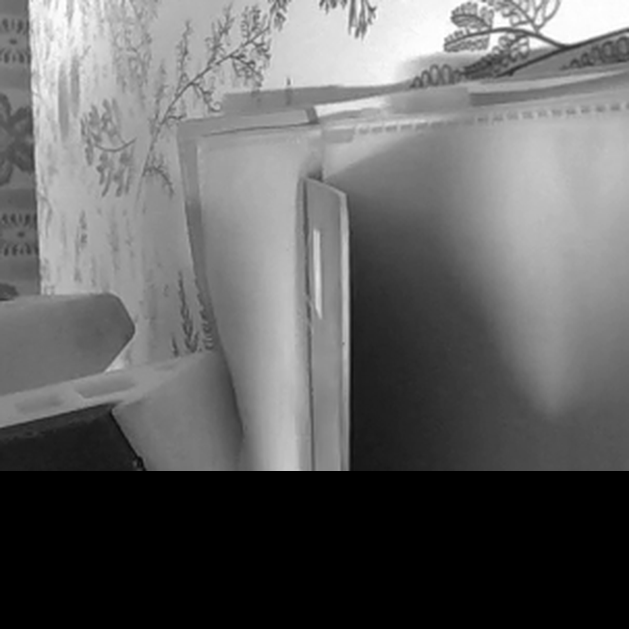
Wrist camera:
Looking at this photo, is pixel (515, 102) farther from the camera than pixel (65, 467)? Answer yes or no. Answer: no
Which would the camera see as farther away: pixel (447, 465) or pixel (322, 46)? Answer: pixel (322, 46)
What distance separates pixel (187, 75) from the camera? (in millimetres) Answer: 207mm
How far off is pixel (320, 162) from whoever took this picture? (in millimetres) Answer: 120mm
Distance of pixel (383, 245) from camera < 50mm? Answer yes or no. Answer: no
